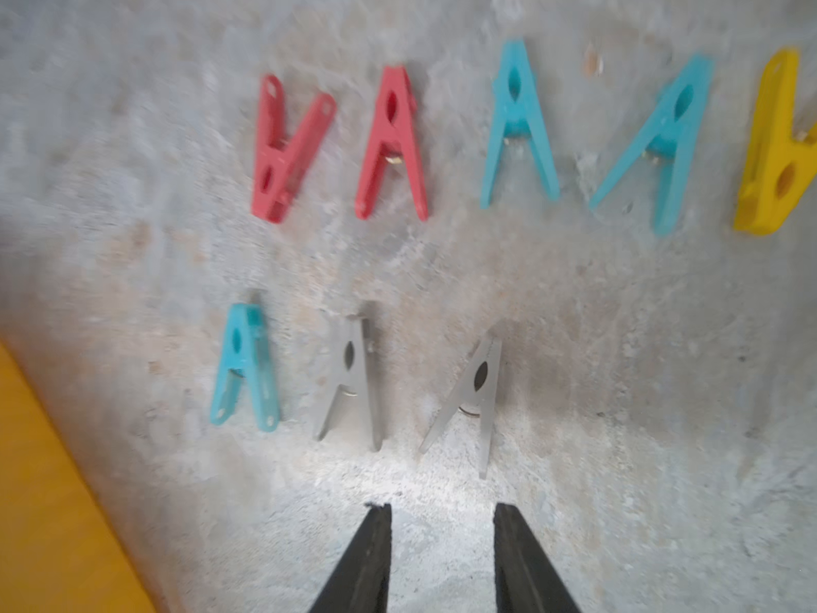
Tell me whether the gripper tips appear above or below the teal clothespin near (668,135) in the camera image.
below
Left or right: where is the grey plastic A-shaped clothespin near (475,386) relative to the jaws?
right
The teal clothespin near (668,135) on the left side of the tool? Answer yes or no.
no
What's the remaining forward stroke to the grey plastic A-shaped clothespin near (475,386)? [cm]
about 5.2 cm
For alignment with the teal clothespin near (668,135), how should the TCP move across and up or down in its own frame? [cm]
right by 7.8 cm, then up by 8.8 cm
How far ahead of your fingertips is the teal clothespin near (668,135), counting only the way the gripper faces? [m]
about 0.073 m
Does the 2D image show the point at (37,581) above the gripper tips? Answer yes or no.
no
